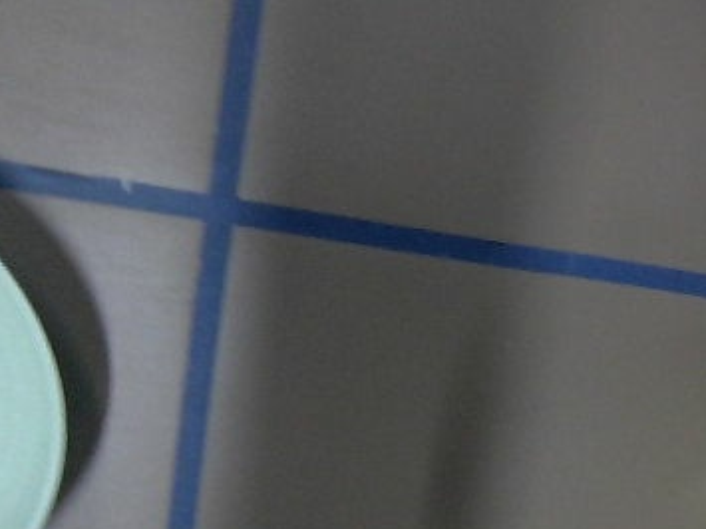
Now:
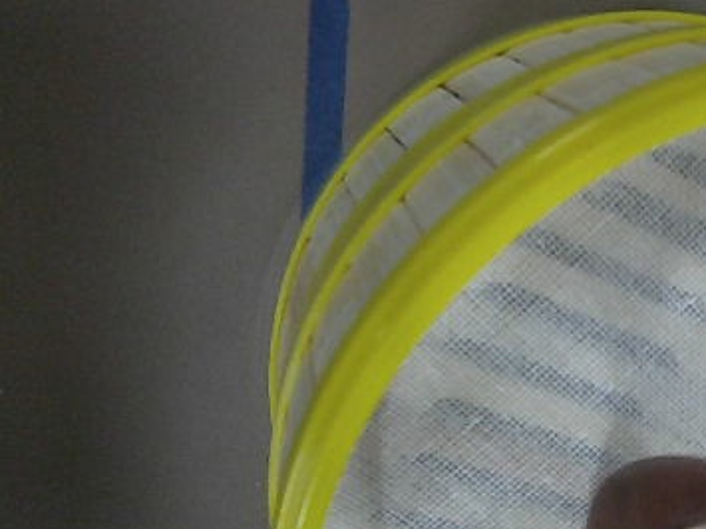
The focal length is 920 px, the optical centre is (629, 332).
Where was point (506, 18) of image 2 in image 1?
out of view
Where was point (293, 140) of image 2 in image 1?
out of view
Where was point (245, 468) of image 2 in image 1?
out of view
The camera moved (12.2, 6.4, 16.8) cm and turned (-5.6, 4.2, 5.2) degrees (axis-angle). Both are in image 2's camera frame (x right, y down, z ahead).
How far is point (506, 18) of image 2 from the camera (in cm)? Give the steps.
Same point in image 1: out of view, so can't triangulate
Depth by eye ≈ 25.7 cm
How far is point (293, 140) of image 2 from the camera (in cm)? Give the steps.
Same point in image 1: out of view, so can't triangulate
Depth by eye ≈ 25.0 cm
